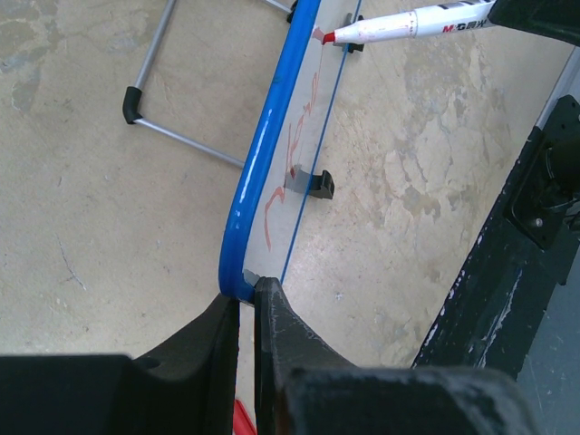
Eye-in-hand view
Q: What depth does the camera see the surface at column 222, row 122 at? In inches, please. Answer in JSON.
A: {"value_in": 12.1}
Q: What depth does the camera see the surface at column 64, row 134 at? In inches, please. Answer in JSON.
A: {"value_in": 10.2}
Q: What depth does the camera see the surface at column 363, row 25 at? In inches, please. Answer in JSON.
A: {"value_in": 5.6}
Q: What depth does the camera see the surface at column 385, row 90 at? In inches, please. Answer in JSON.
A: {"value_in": 15.1}
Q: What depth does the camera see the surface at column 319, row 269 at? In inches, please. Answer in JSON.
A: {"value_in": 12.8}
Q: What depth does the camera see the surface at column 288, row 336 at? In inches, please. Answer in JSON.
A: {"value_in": 3.4}
